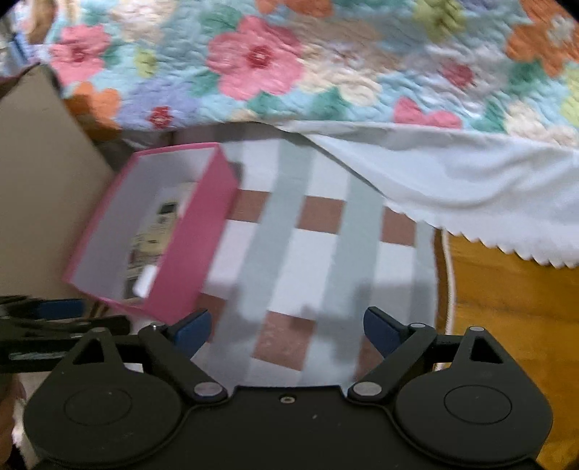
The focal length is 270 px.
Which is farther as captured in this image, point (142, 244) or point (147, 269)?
point (142, 244)

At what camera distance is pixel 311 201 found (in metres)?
0.440

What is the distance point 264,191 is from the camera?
471 mm

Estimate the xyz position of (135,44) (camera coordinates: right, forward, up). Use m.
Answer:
(-0.255, 0.304, 0.349)

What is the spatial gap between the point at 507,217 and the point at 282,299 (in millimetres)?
382

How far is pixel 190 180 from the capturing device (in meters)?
0.497

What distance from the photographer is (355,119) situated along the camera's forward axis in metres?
0.358

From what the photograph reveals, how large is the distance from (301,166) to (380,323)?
40.1 cm

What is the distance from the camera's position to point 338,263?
382 millimetres

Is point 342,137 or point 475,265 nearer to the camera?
point 475,265

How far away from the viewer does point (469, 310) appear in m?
0.312

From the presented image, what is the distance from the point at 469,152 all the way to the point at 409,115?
0.107 m

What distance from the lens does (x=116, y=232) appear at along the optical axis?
0.431m

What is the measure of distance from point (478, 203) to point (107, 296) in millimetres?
651

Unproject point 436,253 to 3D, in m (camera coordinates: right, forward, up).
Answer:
(0.225, 0.358, -0.006)

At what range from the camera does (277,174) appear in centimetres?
47.4

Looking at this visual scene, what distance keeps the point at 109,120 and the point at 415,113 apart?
508mm

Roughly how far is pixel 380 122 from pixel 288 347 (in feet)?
1.126

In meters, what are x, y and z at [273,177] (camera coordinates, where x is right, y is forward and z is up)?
(-0.023, 0.476, 0.131)

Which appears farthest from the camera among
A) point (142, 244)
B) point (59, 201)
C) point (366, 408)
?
point (142, 244)

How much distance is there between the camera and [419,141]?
0.354 meters

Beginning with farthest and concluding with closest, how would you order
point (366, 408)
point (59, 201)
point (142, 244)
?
point (142, 244)
point (59, 201)
point (366, 408)

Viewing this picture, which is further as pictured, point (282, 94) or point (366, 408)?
point (282, 94)
